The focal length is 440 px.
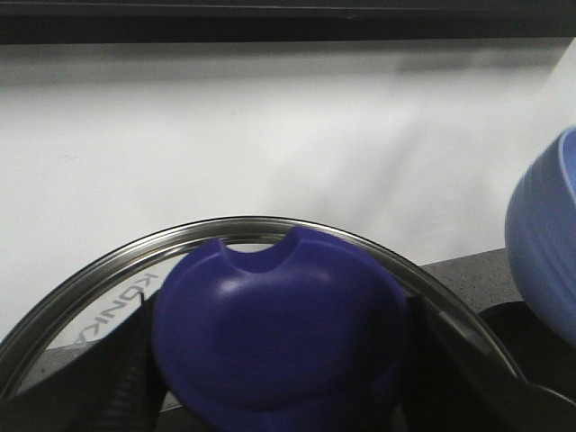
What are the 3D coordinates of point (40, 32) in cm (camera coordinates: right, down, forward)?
(-13.3, -8.9, 24.1)

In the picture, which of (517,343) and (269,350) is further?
(517,343)

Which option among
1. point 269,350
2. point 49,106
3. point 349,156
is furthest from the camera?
point 349,156

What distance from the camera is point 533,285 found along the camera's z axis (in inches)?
9.70

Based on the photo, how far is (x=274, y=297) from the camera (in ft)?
0.363

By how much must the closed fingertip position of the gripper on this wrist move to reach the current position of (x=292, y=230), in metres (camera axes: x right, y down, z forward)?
(0.001, -0.024, 0.009)

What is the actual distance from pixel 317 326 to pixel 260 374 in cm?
1.8

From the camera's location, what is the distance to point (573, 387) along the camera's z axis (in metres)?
0.311

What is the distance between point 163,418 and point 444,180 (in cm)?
45.7

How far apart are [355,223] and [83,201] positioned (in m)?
0.273

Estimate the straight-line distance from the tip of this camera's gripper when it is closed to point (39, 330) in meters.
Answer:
0.089

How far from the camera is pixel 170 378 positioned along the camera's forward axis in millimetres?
90

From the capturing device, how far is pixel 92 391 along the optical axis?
0.224 feet

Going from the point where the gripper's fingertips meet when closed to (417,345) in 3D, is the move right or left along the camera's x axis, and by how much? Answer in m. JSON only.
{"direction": "right", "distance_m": 0.028}

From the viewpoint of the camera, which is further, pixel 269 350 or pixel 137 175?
pixel 137 175

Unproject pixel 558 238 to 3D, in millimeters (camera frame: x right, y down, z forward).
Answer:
(137, 21, 228)

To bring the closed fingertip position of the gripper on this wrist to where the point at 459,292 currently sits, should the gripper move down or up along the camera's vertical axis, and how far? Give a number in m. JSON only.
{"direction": "down", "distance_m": 0.079}

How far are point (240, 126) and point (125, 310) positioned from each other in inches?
9.70

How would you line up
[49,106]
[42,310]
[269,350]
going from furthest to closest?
[49,106] → [42,310] → [269,350]

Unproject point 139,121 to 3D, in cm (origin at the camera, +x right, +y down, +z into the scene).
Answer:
(-11.6, -5.9, 34.5)

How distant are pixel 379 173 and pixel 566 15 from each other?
0.206 m

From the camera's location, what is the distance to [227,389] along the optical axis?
9.4 cm

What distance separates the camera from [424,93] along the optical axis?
1.417 feet

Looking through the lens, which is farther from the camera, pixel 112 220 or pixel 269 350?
pixel 112 220

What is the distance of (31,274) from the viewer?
378mm

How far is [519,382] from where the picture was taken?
76 millimetres

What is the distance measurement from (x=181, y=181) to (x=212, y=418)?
1.025ft
